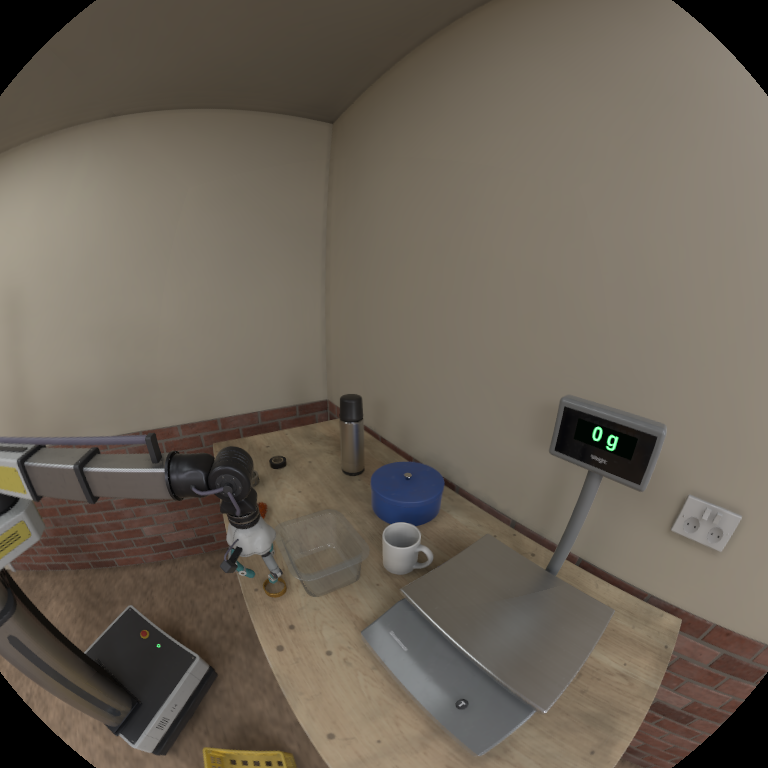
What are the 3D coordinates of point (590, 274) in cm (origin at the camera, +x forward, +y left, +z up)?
(44.6, -41.2, 21.8)

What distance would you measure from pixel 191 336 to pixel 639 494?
5.569 ft

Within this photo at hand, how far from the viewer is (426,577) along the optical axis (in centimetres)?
41.9

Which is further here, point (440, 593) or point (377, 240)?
point (377, 240)

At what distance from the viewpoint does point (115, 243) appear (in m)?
0.815

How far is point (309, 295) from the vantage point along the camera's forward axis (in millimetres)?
1461

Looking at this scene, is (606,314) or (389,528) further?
(389,528)

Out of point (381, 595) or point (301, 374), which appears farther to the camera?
point (301, 374)

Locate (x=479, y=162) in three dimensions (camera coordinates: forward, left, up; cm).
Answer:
(58.9, -25.7, 59.6)

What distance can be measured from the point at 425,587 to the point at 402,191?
1.120 metres

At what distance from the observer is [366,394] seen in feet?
4.162

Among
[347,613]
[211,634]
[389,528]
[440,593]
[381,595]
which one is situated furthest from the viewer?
[211,634]

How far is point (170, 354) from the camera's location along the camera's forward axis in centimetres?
112.1

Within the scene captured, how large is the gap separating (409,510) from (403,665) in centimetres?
39.5

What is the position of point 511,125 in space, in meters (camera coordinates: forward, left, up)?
(0.472, -0.323, 0.654)

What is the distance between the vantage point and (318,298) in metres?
1.493

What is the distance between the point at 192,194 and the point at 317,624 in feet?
5.506

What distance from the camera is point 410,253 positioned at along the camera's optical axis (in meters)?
0.891

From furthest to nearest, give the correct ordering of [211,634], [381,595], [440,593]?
[211,634], [381,595], [440,593]

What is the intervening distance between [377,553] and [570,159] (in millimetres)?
989

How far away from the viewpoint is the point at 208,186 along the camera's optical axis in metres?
0.998

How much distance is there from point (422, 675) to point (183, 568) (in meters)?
1.754

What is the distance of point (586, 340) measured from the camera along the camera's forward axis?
1.582 ft
